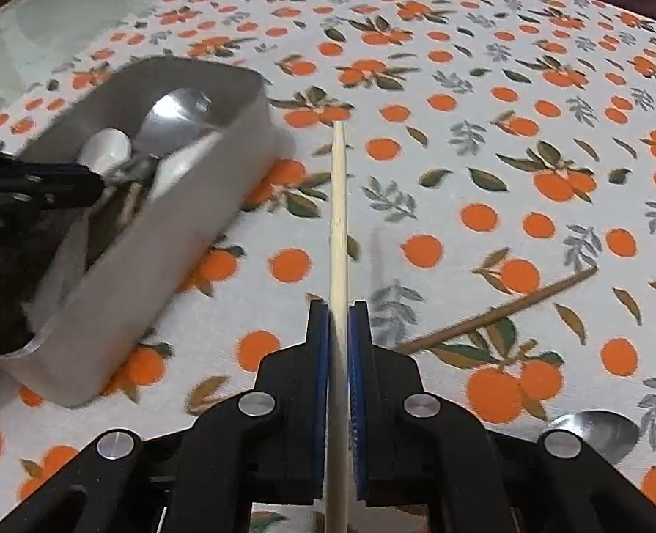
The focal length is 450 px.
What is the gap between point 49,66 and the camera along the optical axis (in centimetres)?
41.3

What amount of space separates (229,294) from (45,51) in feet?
1.577

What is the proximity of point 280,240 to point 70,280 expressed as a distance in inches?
4.48

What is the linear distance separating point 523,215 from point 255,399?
0.669 ft

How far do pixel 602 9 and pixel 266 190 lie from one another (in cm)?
49.5

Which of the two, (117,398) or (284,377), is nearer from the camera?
(284,377)

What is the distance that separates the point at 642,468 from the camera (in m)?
0.149

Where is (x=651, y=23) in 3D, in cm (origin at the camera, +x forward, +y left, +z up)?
(40.5, -41.9, 29.6)

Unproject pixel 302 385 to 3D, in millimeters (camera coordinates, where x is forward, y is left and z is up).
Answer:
(92, 5, -25)

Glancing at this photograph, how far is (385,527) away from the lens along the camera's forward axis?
0.500 ft

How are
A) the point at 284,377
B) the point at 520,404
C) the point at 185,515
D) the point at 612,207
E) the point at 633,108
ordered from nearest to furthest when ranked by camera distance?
the point at 185,515, the point at 284,377, the point at 520,404, the point at 612,207, the point at 633,108

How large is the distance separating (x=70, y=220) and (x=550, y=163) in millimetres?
292

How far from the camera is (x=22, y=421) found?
0.179 m

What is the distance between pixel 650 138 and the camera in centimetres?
27.2

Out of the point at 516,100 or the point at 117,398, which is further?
the point at 516,100

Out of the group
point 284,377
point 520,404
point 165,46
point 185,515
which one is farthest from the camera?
point 165,46

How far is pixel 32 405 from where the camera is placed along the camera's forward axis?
18.4 centimetres

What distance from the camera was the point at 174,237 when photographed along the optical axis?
205mm

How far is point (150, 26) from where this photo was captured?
42.9 cm

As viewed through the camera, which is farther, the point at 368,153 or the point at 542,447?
the point at 368,153

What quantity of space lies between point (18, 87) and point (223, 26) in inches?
9.89

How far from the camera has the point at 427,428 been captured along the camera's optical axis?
0.077 meters

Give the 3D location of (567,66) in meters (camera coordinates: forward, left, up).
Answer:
(0.333, -0.215, 0.172)
